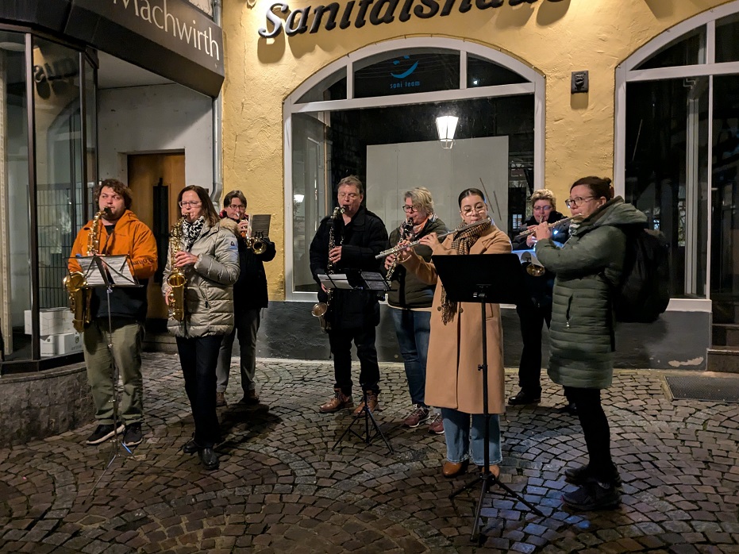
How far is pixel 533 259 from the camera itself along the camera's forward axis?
15.0 ft

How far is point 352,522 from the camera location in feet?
11.1

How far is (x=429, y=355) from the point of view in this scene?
3873 mm

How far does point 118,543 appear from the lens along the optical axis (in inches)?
126

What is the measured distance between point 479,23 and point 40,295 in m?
5.54

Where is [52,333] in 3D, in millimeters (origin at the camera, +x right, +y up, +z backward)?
(-2763, -495, -5254)

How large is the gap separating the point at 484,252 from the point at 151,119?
6251 millimetres

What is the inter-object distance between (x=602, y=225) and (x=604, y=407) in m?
2.62

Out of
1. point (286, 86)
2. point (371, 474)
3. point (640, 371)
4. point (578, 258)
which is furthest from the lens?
point (286, 86)

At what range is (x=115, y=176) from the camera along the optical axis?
8.56 m

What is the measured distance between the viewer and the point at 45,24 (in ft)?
16.2

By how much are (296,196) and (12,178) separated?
11.6 ft

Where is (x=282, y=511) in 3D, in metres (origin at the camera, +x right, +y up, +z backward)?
(-0.51, -1.37, -3.53)

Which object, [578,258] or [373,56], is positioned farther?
[373,56]

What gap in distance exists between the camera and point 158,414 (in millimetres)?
5402

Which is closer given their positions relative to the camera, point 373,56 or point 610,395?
point 610,395

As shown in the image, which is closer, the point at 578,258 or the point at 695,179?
the point at 578,258

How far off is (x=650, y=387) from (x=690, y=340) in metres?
1.00

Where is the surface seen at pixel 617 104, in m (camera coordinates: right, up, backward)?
(2.77, 1.93, -6.74)

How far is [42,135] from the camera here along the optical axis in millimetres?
5332

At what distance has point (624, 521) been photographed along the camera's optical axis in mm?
3330

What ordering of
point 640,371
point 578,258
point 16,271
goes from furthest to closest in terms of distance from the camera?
point 640,371
point 16,271
point 578,258

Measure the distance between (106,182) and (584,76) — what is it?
512 cm
